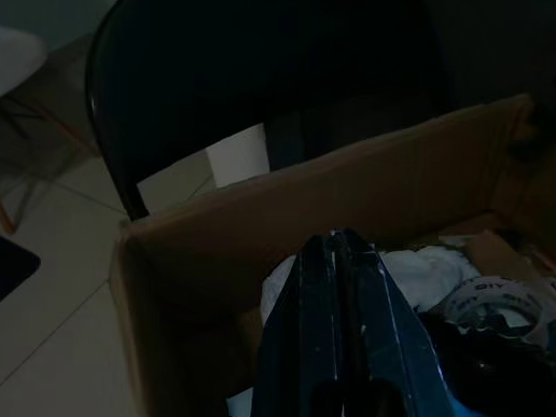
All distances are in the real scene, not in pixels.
straight-line distance point (307, 125) to point (392, 147) - 0.398 m
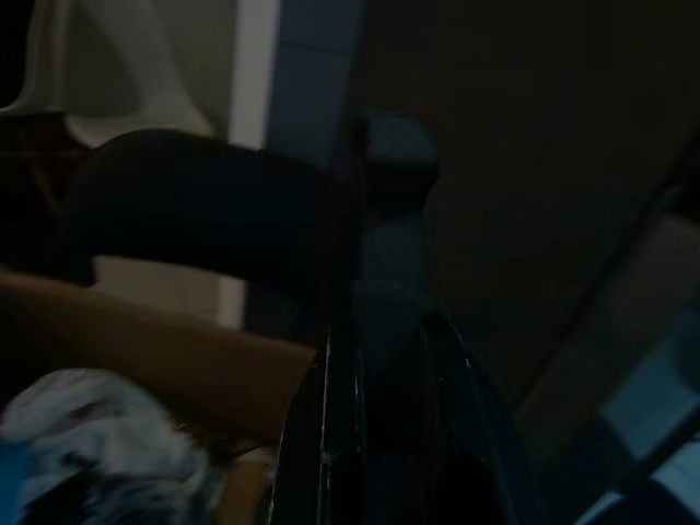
straight-line distance point (489, 439) to point (356, 286) - 0.040 m
